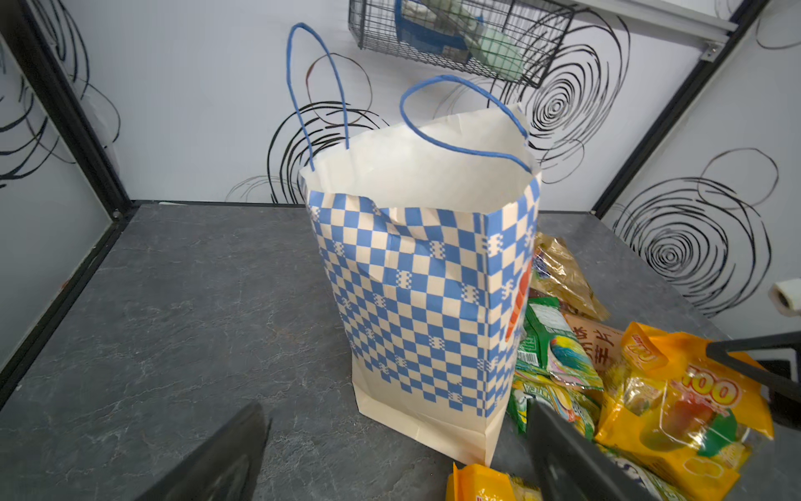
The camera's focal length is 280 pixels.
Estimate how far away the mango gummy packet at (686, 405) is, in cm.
28.9
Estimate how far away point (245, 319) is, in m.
0.400
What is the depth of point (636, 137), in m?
0.725
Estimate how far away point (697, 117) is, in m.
0.647
